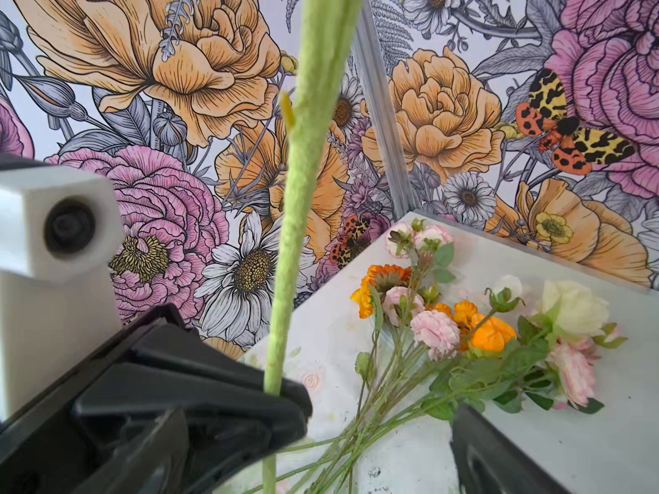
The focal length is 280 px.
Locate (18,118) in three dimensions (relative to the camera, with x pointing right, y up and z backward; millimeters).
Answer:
(-436, 169, -380)

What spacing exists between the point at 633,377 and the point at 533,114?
364 mm

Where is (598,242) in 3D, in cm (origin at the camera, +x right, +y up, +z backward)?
(44.0, 0.6, -47.2)

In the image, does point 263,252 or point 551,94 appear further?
point 263,252

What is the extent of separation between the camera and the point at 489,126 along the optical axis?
0.511 metres

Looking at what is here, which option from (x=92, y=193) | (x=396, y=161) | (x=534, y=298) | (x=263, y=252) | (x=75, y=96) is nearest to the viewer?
(x=92, y=193)

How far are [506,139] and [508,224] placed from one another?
0.177m

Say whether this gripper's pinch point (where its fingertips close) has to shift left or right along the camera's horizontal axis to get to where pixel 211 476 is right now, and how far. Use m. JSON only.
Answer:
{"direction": "left", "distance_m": 0.042}

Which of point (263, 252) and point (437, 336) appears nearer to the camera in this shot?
point (437, 336)

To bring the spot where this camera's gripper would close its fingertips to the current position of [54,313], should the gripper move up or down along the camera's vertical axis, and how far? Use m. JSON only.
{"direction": "up", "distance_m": 0.032}

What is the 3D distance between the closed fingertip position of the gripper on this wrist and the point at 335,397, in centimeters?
44.6

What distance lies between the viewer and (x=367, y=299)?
58.7 centimetres

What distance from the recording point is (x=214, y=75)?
488mm

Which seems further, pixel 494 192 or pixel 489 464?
pixel 494 192

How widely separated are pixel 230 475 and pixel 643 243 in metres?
0.595

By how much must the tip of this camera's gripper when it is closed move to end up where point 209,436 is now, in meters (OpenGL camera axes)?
(-0.041, -0.013, -0.009)

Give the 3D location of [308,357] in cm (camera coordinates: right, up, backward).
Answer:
(-4.6, -22.0, -57.0)

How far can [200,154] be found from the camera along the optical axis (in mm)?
515

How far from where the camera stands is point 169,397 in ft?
0.316

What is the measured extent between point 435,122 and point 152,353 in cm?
63.6

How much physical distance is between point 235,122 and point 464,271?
53.1 centimetres

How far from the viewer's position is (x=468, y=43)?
1.525ft

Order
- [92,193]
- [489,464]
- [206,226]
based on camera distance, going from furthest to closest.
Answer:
[206,226], [92,193], [489,464]

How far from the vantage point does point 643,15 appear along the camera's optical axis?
0.316 metres

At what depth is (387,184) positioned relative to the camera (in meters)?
0.780

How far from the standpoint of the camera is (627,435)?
32.6cm

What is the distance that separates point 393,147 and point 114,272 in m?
0.666
